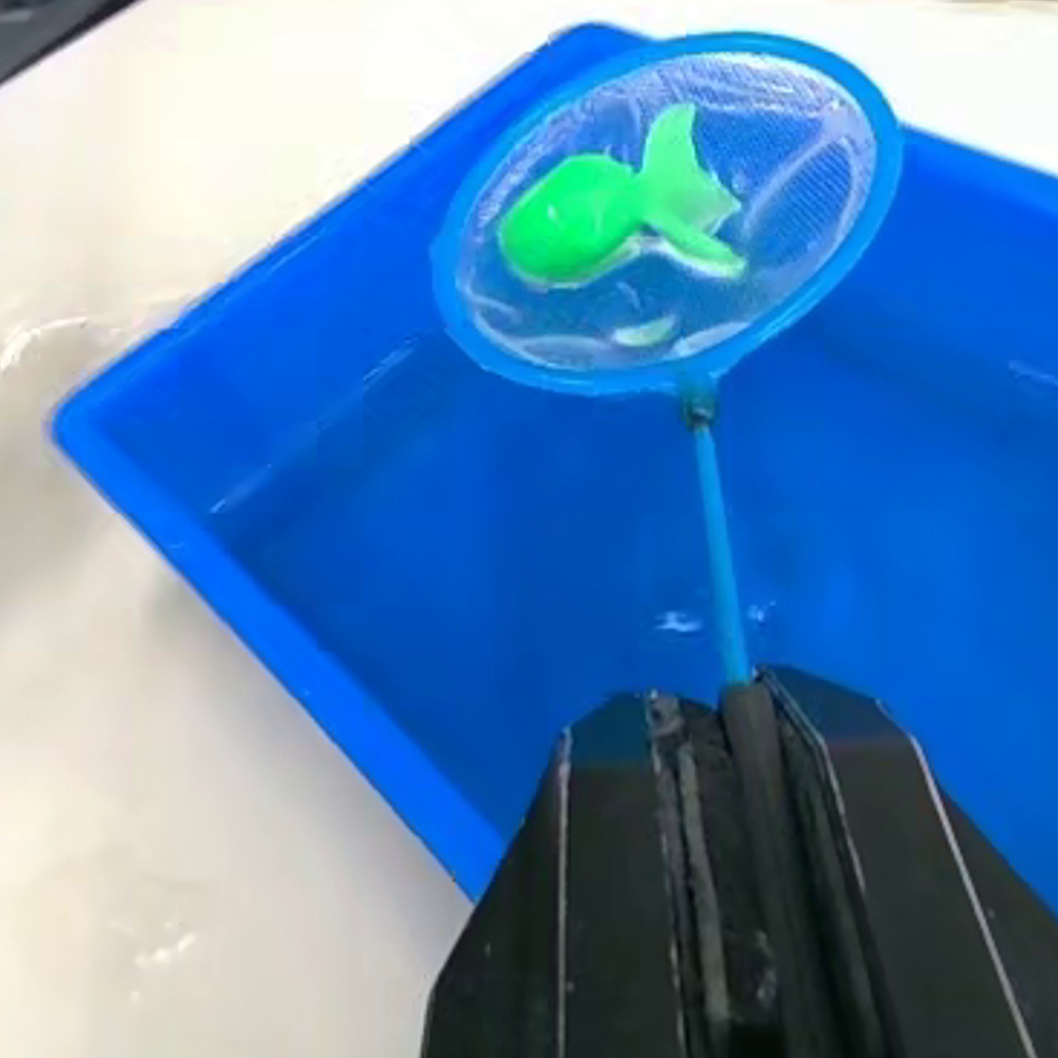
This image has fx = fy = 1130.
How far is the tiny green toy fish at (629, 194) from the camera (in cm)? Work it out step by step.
Actual size ≈ 3.4 cm
Endpoints: (517, 200), (725, 189)
Size in the image = sqrt((725 - 517)^2 + (200 - 189)^2) = 208 px
Depth = focal length * actual size / size in the image = 1130 * 3.4 / 208 = 18.5 cm
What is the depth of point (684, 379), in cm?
18.1
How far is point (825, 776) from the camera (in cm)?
7.0
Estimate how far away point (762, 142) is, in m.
0.181
